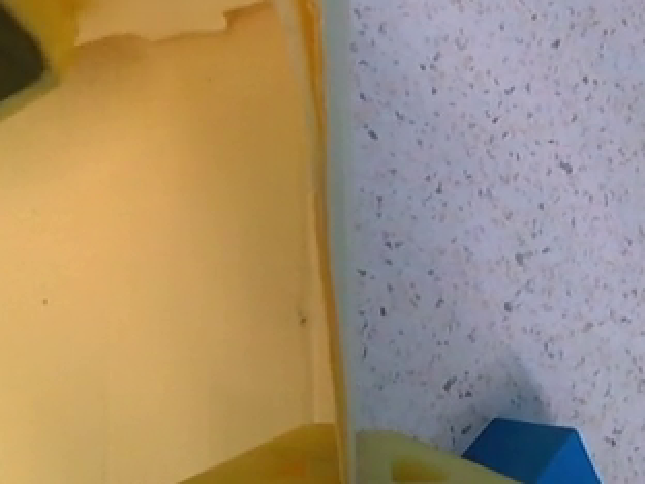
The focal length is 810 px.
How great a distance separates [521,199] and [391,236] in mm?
62

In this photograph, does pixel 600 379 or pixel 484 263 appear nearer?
pixel 484 263

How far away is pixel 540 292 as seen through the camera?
284 millimetres

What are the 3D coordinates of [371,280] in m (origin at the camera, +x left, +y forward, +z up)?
(-0.014, 0.240, -0.011)

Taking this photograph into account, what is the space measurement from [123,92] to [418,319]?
0.449 ft

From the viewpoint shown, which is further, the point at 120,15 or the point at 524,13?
the point at 524,13

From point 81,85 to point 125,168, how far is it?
16 mm

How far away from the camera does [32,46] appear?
0.089 meters

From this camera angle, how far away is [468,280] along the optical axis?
264 mm

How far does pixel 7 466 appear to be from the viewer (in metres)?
0.156

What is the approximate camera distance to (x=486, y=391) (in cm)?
26.6

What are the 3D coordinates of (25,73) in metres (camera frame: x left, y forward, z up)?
(0.033, 0.090, 0.019)

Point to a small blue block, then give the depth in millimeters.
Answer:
(536, 464), 237 millimeters

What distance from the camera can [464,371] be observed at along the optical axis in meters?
0.260

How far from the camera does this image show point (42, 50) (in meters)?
0.092

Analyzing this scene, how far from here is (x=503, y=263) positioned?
274 millimetres

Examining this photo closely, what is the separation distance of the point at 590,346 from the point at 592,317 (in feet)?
0.035
